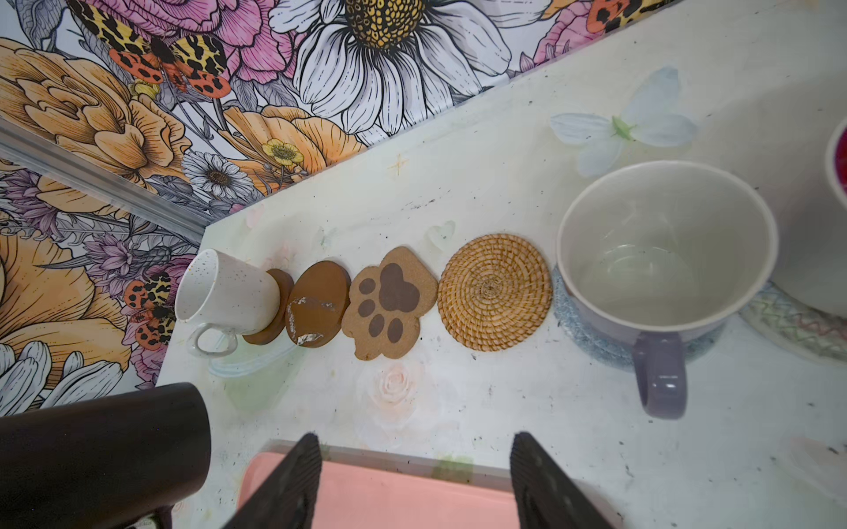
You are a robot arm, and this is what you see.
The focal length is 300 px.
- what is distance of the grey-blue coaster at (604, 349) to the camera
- approx. 21.8 centimeters
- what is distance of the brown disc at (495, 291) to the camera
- approx. 27.4 centimeters
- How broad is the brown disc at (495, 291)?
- approx. 10.6 centimeters
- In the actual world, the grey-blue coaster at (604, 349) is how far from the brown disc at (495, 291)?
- approx. 9.4 centimeters
